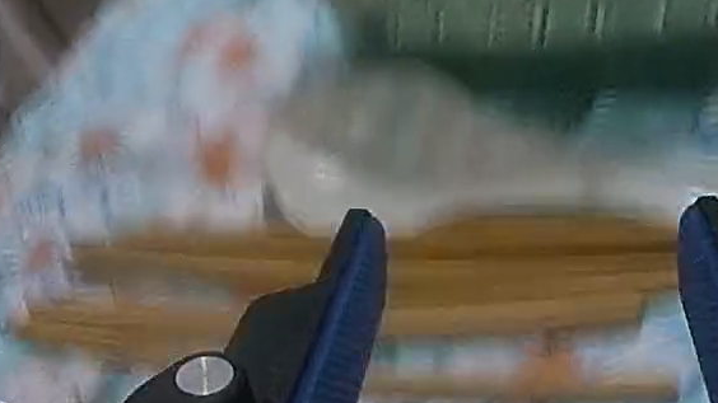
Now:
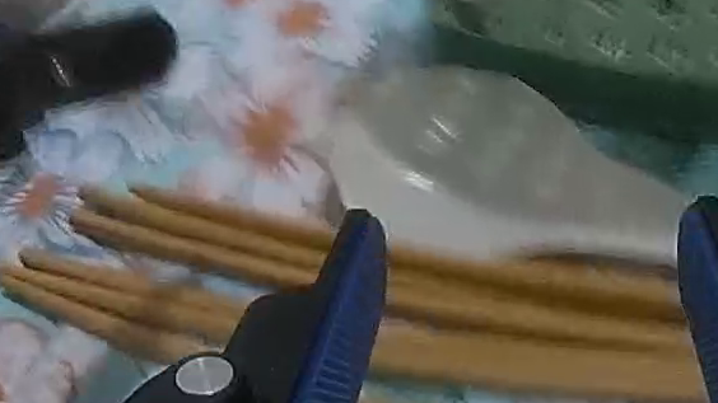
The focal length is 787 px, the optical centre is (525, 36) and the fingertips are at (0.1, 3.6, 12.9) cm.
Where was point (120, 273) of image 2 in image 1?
[109, 305]
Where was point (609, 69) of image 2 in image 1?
[491, 41]
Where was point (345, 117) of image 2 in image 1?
[280, 132]
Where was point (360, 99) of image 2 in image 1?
[292, 114]
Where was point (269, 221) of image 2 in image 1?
[224, 232]
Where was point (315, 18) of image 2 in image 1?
[250, 52]
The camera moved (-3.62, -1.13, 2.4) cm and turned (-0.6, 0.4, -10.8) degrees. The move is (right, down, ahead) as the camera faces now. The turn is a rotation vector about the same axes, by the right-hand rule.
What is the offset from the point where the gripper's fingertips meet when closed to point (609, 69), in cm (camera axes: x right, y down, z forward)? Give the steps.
In image 1: (491, 41)
Lens distortion: small
Corrected for the turn = (491, 41) rotated by (0.6, -0.4, 10.8) degrees = (486, 26)
Shift in x = 486 - 609 = -123 px
Pixels from centre = 486 - 525 = -39 px
Depth = (focal length * move right - pixels from centre * move ahead) / shift = (787 * (-3.62) - (-39) * 2.4) / (-123) = (-2848.94 - (-93.6)) / (-123) = -2755.34 / (-123) = 22.4 cm
Right of the camera = (x - centre x) * depth / focal length = (609 - 525) * 22.4 / 787 = 2.4 cm
Down from the camera = (y - centre y) * depth / focal length = (69 - 36) * 22.4 / 787 = 0.9 cm
From the fingertips = (right, down, depth) - fingertips = (2.4, 0.9, 22.4) - (0.1, 3.6, 12.9) = (2.3, -2.7, 9.5) cm
Between the fingers? no
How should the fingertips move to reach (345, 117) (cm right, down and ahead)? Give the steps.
In image 1: (280, 132)
Lens distortion: too large to triangulate
Depth by eye ≈ 24.7 cm
Right of the camera ≈ -5.8 cm
Down from the camera ≈ 2.6 cm
From the fingertips = (right, down, depth) - fingertips = (-5.8, 2.6, 24.7) - (0.1, 3.6, 12.9) = (-5.9, -1.0, 11.8) cm
Between the fingers? no
